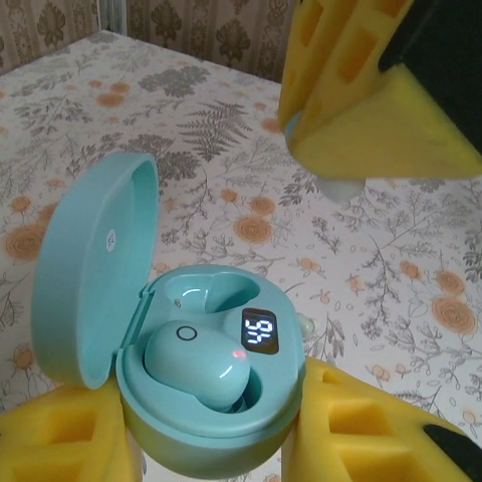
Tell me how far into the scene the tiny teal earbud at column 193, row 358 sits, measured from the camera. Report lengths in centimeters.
7.3 centimeters
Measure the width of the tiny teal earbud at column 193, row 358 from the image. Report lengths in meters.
0.013 meters
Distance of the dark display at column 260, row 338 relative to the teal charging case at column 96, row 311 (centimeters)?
3.6 centimeters
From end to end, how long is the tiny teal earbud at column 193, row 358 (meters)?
0.020 meters
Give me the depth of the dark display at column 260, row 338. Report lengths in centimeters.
8.7 centimeters
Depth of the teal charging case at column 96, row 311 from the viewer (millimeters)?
83 millimeters
